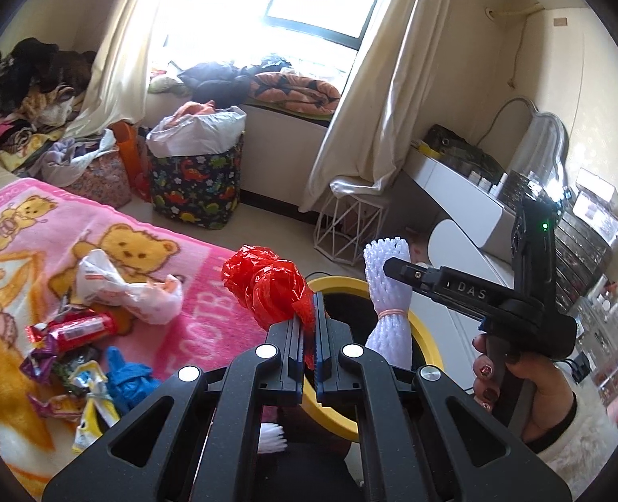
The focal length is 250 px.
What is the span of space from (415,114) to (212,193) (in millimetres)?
1142

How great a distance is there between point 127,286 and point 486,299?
370 mm

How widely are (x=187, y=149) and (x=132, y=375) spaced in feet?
3.41

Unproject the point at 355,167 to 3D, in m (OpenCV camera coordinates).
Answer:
(0.262, -0.467, 1.319)

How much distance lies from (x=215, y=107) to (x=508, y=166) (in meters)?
1.81

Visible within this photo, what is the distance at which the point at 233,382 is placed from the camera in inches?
2.51

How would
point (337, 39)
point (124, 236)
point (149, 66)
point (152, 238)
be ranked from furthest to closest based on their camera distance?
point (337, 39) → point (149, 66) → point (152, 238) → point (124, 236)

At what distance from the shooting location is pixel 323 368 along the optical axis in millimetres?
76

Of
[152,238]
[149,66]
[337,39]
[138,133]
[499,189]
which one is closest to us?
[152,238]

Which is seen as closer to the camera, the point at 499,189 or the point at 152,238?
the point at 152,238

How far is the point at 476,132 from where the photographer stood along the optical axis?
1177mm

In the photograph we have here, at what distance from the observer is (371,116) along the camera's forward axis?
1.12 m

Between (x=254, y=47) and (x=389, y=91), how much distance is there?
4.714ft

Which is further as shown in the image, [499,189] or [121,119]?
[121,119]

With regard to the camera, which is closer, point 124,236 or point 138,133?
point 124,236

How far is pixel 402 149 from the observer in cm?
118.9

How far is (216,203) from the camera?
1.20 meters

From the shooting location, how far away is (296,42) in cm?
154.4

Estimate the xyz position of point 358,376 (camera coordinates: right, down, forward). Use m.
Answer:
(0.016, 0.041, 0.072)

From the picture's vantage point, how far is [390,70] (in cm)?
95.9

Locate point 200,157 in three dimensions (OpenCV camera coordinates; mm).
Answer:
(-497, -425, 997)

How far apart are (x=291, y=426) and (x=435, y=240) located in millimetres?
793

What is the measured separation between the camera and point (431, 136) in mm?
1236
